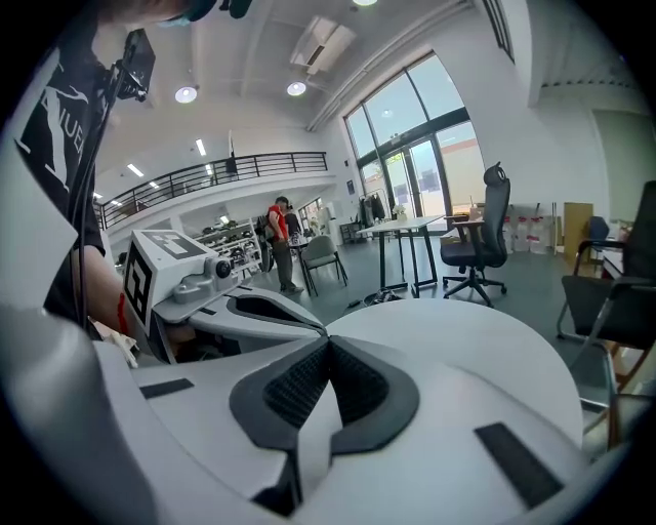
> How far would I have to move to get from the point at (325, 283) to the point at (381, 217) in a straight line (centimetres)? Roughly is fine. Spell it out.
Two hundred ninety-five centimetres
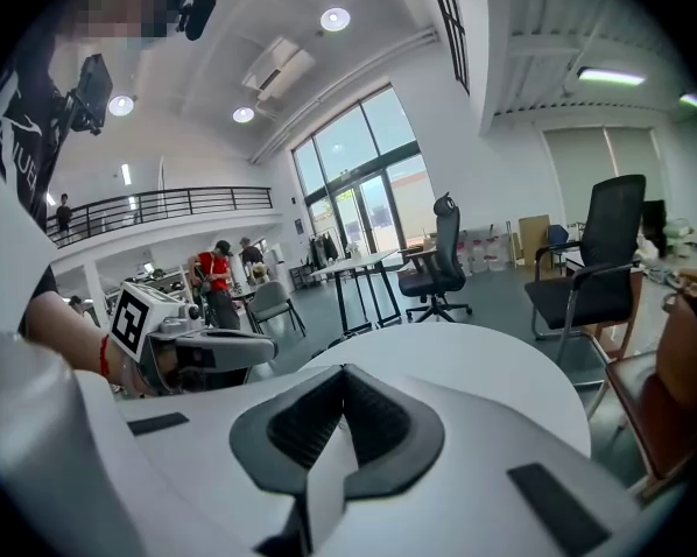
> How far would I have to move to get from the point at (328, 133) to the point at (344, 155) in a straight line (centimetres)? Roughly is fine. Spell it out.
Ninety-nine centimetres
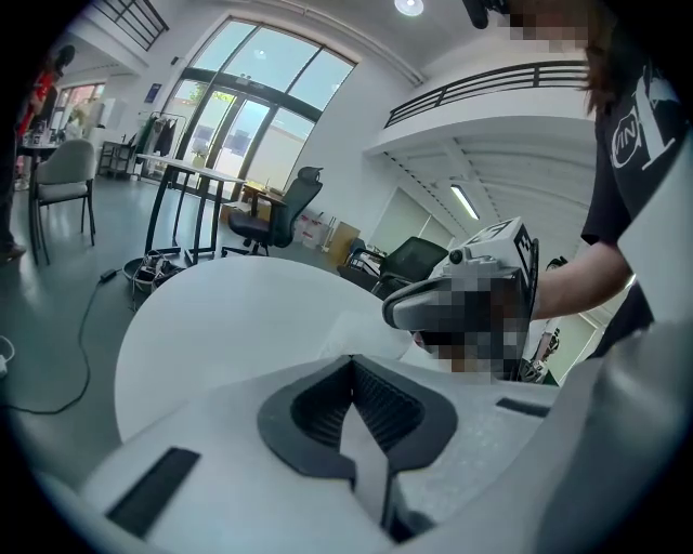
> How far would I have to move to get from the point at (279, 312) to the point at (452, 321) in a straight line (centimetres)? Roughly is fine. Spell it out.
Twenty-three centimetres
